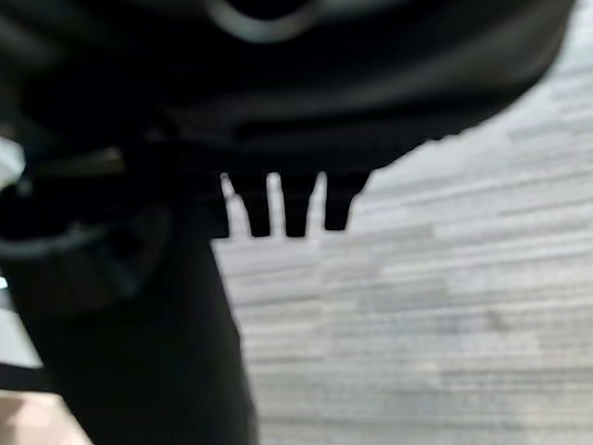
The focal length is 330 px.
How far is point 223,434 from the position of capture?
0.302 feet

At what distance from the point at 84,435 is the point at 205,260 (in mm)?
58

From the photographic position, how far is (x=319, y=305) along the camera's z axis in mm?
621

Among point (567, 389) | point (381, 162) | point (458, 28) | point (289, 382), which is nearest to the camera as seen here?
point (458, 28)

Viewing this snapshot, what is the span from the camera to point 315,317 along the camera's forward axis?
612 mm

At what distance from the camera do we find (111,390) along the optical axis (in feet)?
0.239

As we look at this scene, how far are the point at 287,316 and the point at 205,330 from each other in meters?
0.576

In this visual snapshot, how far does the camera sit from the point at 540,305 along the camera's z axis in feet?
1.628

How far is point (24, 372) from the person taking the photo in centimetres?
31.9

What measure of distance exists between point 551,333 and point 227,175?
1.901 ft

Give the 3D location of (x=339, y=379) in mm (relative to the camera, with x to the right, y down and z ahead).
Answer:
(72, 263, 547)

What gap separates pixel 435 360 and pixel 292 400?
246 millimetres

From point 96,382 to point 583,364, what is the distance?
59.6 cm

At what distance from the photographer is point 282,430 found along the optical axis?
544 millimetres

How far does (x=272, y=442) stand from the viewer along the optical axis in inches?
21.30

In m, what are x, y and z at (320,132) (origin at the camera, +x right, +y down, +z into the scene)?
(0.004, -0.016, 0.059)

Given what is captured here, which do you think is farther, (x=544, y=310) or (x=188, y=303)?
(x=544, y=310)

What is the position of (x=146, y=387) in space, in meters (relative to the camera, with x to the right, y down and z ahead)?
(-0.034, 0.037, 0.074)

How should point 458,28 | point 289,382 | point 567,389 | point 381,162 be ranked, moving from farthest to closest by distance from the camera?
point 289,382 > point 567,389 > point 381,162 > point 458,28

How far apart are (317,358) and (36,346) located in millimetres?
561

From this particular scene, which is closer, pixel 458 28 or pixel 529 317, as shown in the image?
pixel 458 28

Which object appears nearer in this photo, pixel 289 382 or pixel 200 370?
pixel 200 370

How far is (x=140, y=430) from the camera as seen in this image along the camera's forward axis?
8.0cm
